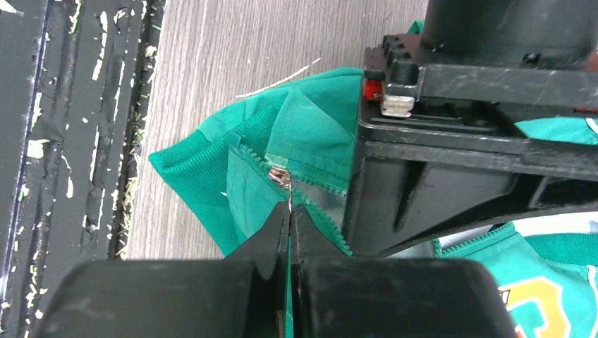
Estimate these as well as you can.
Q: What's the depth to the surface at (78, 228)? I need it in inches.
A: The camera sees the surface at (78, 228) at a depth of 8.4in.
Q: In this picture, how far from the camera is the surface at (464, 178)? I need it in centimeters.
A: From the viewpoint of this photo, the surface at (464, 178) is 11.1cm away.
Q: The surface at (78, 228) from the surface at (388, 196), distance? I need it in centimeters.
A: The Euclidean distance from the surface at (78, 228) to the surface at (388, 196) measures 21.3cm.
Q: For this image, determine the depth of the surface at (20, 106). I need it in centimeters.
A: The camera sees the surface at (20, 106) at a depth of 20.3cm.
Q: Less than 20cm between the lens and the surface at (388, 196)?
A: Yes.
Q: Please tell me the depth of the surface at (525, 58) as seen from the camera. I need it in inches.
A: The estimated depth of the surface at (525, 58) from the camera is 3.6in.
